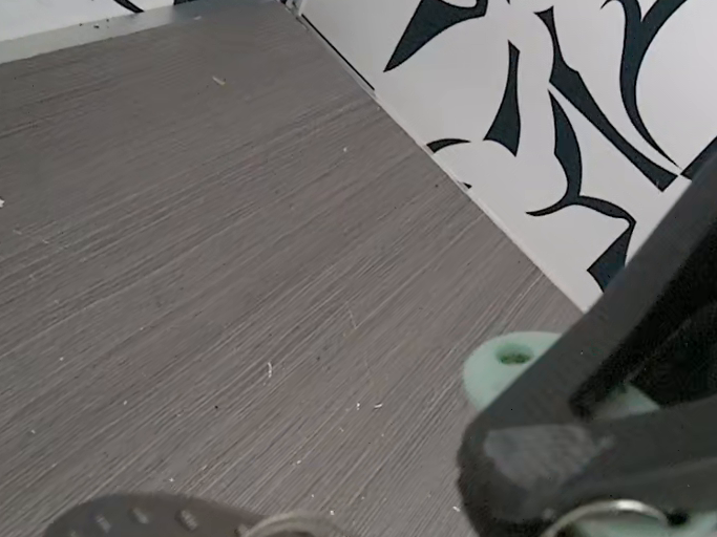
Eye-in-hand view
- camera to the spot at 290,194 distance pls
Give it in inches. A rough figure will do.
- roughly 26 in
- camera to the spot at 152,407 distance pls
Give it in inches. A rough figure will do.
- roughly 19 in
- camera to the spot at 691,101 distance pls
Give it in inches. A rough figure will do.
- roughly 26 in
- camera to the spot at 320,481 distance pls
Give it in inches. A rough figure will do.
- roughly 20 in
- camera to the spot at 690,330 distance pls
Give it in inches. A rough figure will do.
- roughly 4 in
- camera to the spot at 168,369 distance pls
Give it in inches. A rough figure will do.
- roughly 20 in
